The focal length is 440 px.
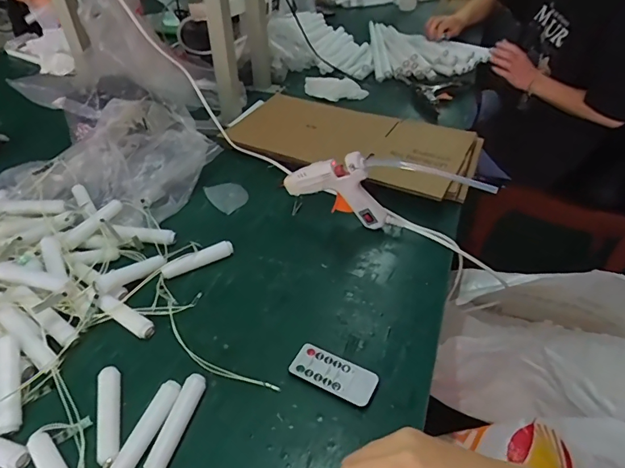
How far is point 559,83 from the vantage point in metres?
1.16

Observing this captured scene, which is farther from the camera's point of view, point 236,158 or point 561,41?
point 561,41

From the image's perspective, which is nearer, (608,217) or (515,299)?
(515,299)

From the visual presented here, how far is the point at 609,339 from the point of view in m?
0.79

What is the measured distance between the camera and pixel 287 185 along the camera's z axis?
605 millimetres

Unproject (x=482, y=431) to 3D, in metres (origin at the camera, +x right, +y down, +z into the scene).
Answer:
(0.260, 0.303, 0.669)

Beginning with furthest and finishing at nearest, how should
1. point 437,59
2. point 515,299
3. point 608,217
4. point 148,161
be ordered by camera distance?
point 608,217 → point 437,59 → point 515,299 → point 148,161

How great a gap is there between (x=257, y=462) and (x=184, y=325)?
16.9cm

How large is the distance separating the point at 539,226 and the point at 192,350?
1.33 meters

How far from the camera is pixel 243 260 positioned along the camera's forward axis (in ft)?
1.83

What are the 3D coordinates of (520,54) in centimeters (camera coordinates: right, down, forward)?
(55.6, -48.0, 116.9)

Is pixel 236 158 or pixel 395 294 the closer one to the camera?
pixel 395 294

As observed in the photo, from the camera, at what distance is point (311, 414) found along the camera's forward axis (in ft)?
1.33

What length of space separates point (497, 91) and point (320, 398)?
4.053ft

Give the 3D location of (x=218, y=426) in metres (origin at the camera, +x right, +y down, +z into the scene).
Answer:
(-0.086, 0.176, 0.401)

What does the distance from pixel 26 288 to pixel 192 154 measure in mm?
286

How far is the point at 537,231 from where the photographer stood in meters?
1.47

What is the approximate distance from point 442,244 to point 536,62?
39.54 inches

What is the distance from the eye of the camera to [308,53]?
1.04 m

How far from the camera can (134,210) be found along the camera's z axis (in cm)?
61.0

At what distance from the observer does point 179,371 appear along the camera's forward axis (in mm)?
441

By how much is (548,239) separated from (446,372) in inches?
38.92

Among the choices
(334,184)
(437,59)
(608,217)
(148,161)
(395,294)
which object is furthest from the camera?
(608,217)
